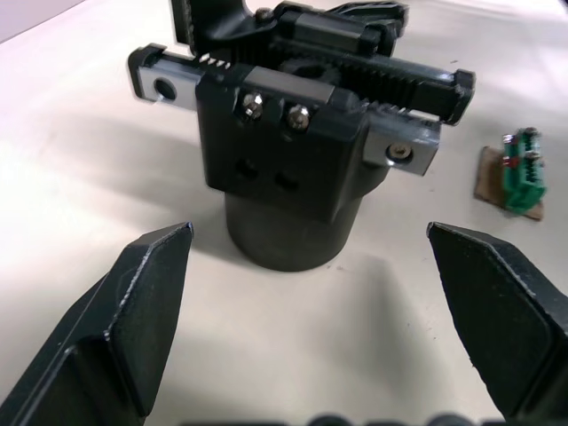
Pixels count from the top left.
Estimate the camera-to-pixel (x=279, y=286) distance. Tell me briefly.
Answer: I'd estimate 11.3 cm.
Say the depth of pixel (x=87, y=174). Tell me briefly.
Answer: I'd say 13.9 cm.
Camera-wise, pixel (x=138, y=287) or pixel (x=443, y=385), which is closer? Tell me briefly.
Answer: The closer one is pixel (x=138, y=287).
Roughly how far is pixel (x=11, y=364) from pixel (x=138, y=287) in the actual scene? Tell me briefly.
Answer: Around 5.8 cm, point to point.
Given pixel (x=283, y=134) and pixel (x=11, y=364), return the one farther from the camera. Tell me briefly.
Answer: I'd go with pixel (x=11, y=364).
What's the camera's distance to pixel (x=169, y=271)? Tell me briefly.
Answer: Maybe 8.3 cm.
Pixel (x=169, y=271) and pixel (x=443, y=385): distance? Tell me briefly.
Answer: My estimate is 8.0 cm.
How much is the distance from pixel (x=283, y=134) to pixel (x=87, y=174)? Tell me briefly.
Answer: It's about 10.6 cm.
